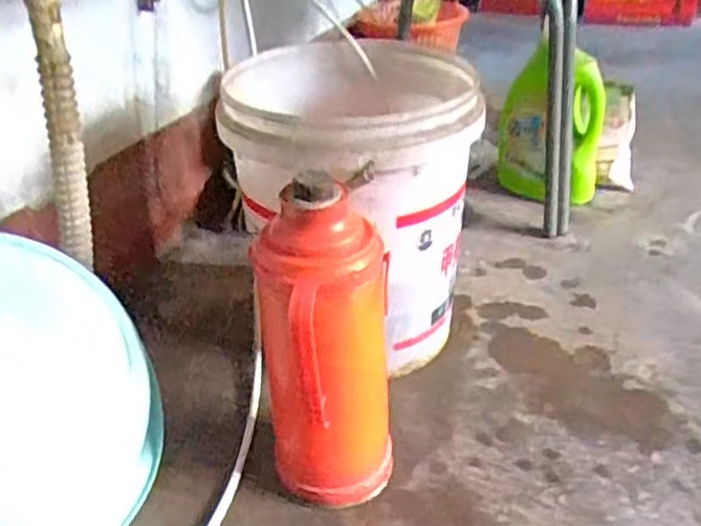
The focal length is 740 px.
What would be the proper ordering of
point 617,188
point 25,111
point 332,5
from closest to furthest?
1. point 25,111
2. point 617,188
3. point 332,5

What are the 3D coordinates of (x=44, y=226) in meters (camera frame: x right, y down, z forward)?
(-0.386, -0.046, 0.936)

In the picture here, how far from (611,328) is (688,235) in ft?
0.937

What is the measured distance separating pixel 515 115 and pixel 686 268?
1.245ft

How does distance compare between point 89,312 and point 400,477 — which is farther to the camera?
point 400,477

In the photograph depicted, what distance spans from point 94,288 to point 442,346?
460 millimetres

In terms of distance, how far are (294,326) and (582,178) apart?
812mm

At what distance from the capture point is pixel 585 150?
123.8cm

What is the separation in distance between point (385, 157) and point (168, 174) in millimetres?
551

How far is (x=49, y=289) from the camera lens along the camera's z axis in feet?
2.242

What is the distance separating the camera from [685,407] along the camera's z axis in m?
0.884

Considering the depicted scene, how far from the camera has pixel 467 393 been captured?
0.921 m

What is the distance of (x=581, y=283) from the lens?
108.8 centimetres

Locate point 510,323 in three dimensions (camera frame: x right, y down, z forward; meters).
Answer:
(0.224, 0.084, 1.037)

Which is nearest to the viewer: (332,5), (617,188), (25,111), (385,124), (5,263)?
(5,263)

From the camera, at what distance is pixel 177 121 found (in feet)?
3.853

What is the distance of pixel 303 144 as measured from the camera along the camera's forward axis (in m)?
0.760

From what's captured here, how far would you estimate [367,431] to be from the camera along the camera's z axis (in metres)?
0.767

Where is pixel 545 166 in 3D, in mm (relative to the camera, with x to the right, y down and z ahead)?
(340, -169, 1294)

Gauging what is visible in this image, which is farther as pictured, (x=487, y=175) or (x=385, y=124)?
(x=487, y=175)

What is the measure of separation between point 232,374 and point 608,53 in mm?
1425

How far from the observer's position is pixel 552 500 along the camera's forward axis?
782 mm
